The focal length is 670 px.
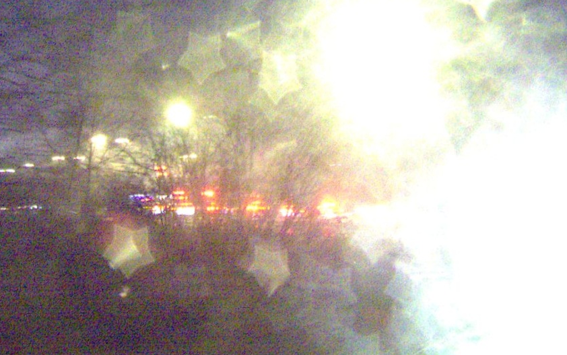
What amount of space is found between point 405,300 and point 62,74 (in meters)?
4.37

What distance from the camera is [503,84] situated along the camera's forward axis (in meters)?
7.83

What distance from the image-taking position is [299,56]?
41.5 ft

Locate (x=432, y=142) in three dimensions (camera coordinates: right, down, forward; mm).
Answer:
(15508, -3508, 73841)

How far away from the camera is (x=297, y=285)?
6.07 m

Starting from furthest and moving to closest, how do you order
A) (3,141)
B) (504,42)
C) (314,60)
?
(314,60) → (504,42) → (3,141)

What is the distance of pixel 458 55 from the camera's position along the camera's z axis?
26.4 ft

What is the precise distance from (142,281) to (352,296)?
212cm

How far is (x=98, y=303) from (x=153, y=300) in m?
0.72

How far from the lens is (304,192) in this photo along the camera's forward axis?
12085mm

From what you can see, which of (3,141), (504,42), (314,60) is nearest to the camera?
(3,141)

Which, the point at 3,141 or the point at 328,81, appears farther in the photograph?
the point at 328,81

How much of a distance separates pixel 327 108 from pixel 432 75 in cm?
345

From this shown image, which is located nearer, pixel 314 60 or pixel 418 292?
pixel 418 292

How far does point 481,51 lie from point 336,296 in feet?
10.7

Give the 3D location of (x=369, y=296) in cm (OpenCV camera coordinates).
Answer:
(79, 108, 645)

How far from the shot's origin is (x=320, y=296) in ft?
21.8

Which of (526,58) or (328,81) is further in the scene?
(328,81)

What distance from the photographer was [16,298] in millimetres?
6520

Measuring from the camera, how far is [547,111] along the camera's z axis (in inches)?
2257

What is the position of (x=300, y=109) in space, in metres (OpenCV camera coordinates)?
(0.28, -1.17, 12.27)

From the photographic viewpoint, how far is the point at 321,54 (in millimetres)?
12225

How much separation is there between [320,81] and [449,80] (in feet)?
15.0
